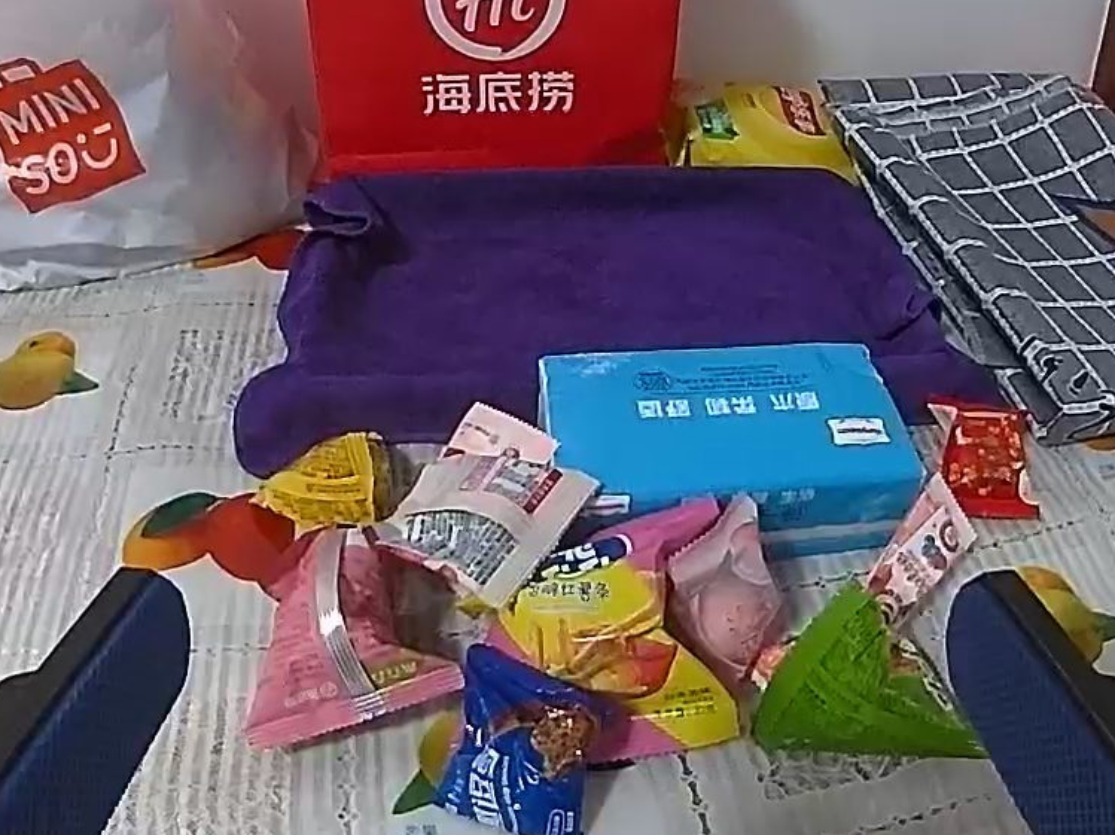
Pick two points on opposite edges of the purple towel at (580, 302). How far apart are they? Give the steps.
Physical span ≈ 35.2 cm
Opposite edges: (281, 328), (915, 274)
Span in the image = √((915 - 281)² + (328 - 274)²) = 636 px
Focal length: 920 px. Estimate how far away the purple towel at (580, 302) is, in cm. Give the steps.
Distance = focal length · physical span / span in the image = 920 · 35.2 / 636 = 50.9 cm
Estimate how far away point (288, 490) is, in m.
0.375
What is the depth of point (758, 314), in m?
0.523
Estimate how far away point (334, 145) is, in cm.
57.2
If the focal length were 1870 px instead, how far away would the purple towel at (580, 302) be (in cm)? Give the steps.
Distance = focal length · physical span / span in the image = 1870 · 35.2 / 636 = 103.5 cm
